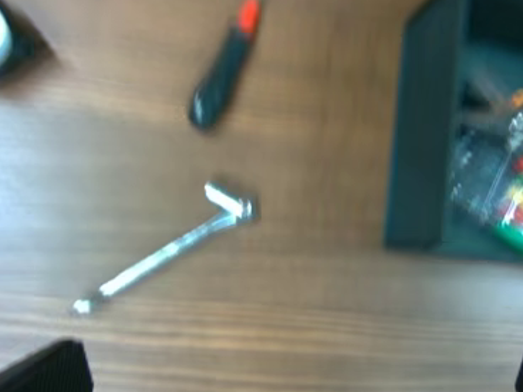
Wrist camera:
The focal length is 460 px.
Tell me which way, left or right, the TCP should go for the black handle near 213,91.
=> Left.
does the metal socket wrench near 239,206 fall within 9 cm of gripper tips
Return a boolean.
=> False
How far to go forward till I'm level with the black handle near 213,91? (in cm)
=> 22.8 cm.
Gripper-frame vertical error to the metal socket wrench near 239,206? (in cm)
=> 6.7 cm down.
